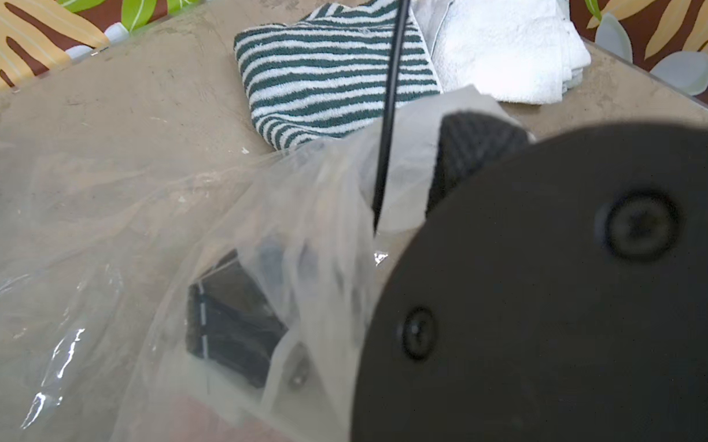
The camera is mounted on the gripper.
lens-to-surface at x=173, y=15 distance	0.557 m.
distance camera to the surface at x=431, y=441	0.046 m.
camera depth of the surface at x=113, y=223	0.380 m.
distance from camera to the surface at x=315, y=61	0.416 m.
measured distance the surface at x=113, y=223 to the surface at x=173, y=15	0.305 m.
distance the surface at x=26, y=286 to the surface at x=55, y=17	0.305 m.
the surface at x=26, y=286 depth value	0.355 m.
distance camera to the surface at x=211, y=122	0.437 m.
